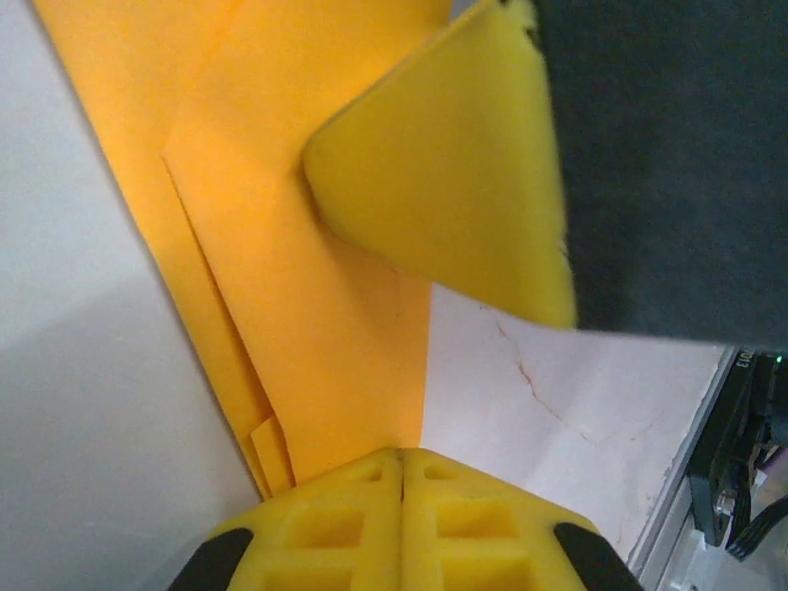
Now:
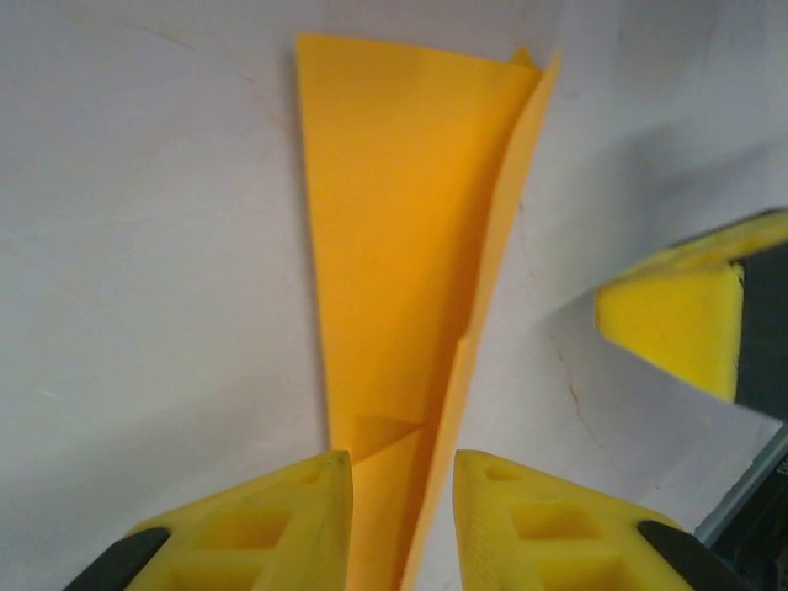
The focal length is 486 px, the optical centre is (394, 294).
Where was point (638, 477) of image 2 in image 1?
[613, 437]
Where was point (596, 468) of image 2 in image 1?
[566, 452]
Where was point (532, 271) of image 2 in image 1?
hidden
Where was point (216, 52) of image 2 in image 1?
out of view
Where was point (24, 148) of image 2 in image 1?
out of view
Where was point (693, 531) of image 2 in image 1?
[671, 463]
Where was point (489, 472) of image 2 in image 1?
on the gripper
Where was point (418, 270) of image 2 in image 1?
[201, 270]
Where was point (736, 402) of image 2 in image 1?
moved
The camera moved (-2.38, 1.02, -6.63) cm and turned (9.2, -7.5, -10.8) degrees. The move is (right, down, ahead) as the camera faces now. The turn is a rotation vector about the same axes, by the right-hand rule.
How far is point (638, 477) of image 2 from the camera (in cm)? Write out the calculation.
In image 1: (613, 437)
Lens distortion: small
Corrected for the turn = (613, 437) rotated by (-9.2, 7.5, 10.8) degrees = (670, 593)
Disparity in y = 593 − 477 = 116 px
Pixels from centre = 593 − 294 = 299 px
Depth = (focal length × move down − pixels from centre × move ahead) / disparity = (486 × 1.02 − 299 × (-6.63)) / 116 = (495.72 − (-1982.37)) / 116 = 2478.09 / 116 = 21.4 cm
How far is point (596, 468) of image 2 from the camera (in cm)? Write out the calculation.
In image 1: (566, 452)
Lens distortion: small
Corrected for the turn = (566, 452) rotated by (-9.2, 7.5, 10.8) degrees = (612, 597)
Disparity in y = 597 − 468 = 129 px
Pixels from centre = 597 − 294 = 303 px
Depth = (focal length × move down − pixels from centre × move ahead) / disparity = (486 × 1.02 − 303 × (-6.63)) / 129 = (495.72 − (-2008.89)) / 129 = 2504.61 / 129 = 19.4 cm
